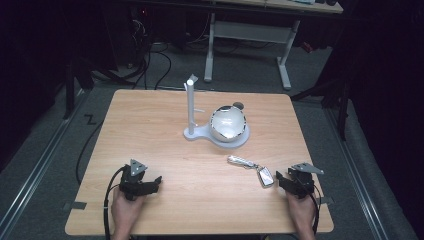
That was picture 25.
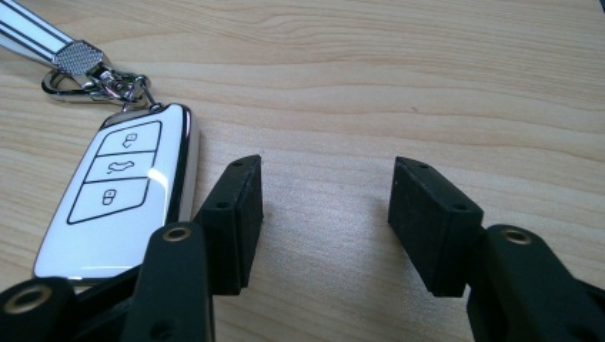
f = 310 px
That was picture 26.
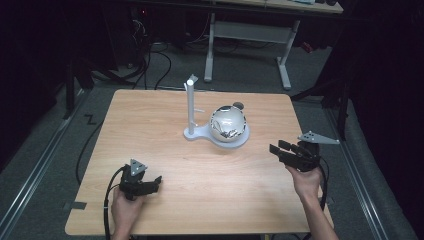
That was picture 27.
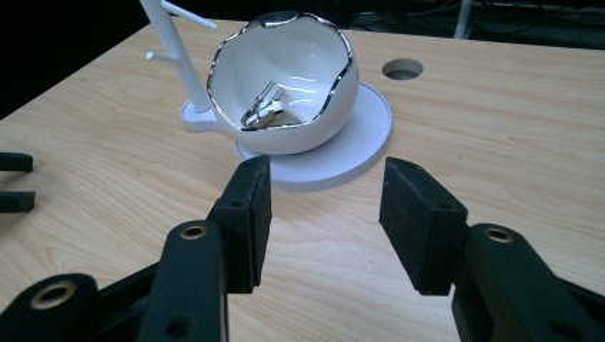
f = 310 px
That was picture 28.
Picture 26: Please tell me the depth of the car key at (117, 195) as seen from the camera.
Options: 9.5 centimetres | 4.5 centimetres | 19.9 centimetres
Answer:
9.5 centimetres
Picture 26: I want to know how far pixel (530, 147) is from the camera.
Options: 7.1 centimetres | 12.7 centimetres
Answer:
12.7 centimetres
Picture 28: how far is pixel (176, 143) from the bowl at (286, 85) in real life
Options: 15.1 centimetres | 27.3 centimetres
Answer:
15.1 centimetres
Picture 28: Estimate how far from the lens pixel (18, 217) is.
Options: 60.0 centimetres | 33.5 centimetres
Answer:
33.5 centimetres
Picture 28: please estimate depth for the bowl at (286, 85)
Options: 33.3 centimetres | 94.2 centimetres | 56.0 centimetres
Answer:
33.3 centimetres
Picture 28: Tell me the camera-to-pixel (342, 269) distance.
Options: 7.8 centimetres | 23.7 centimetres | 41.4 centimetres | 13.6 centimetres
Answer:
23.7 centimetres
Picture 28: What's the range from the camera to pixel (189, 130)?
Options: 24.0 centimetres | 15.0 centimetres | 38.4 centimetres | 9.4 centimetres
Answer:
38.4 centimetres
